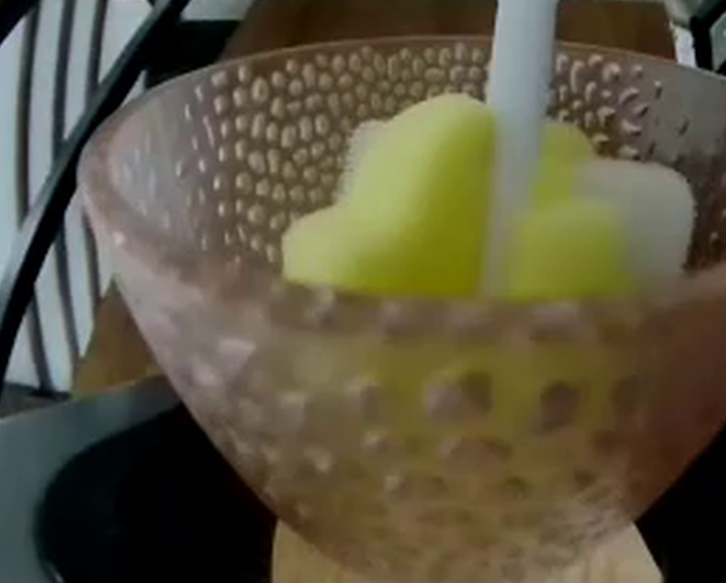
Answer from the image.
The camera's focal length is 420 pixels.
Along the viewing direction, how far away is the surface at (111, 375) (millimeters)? 464 millimeters
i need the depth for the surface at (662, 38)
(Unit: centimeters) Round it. 36 centimeters
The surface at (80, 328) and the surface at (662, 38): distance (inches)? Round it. 102 inches
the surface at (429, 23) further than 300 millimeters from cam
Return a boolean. True
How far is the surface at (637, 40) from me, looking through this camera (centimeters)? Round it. 37 centimeters
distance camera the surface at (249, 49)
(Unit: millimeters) 535 millimeters
